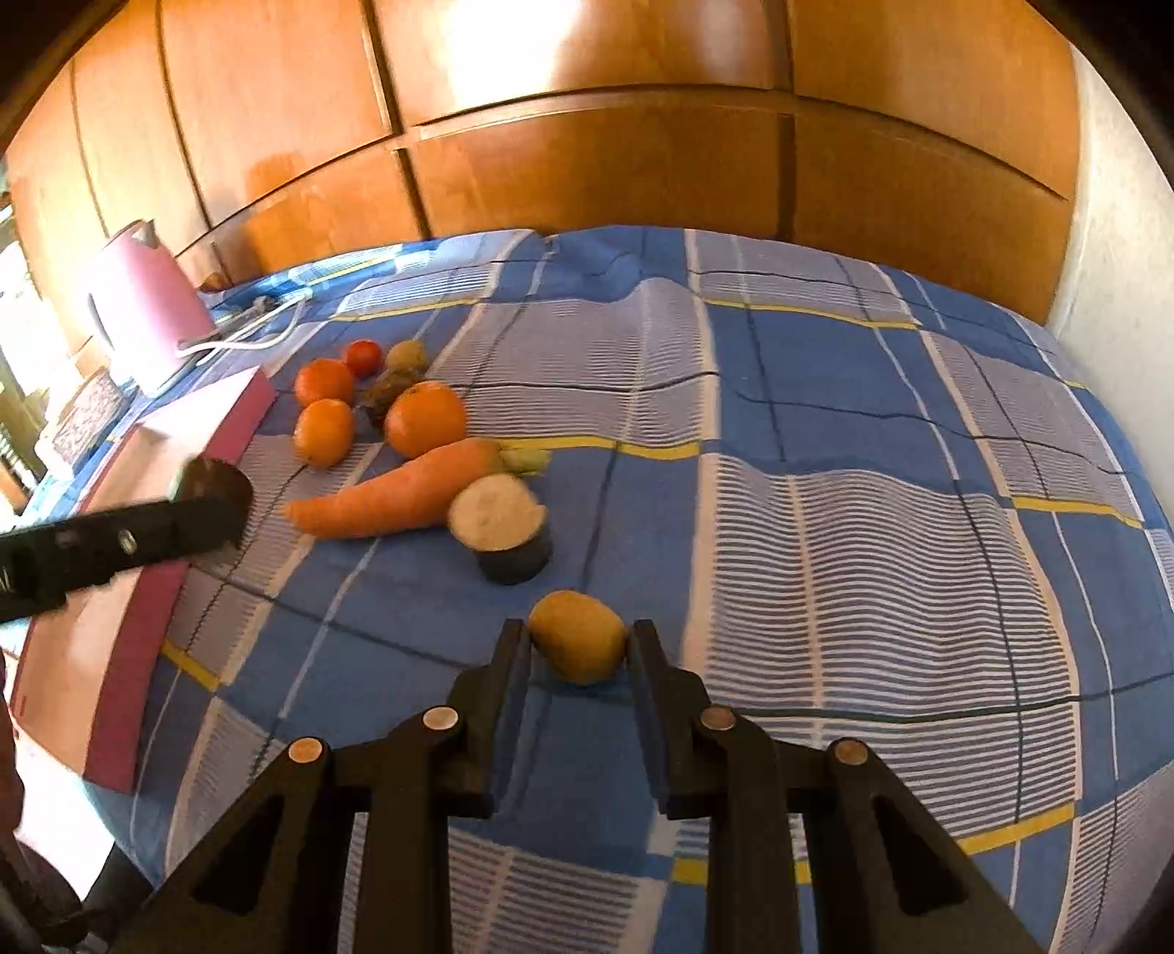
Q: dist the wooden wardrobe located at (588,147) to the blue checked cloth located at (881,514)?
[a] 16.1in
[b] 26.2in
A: [a]
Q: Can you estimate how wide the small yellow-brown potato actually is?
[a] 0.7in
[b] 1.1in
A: [b]
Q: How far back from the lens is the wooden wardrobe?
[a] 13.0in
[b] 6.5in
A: [a]
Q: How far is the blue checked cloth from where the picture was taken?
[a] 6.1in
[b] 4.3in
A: [a]
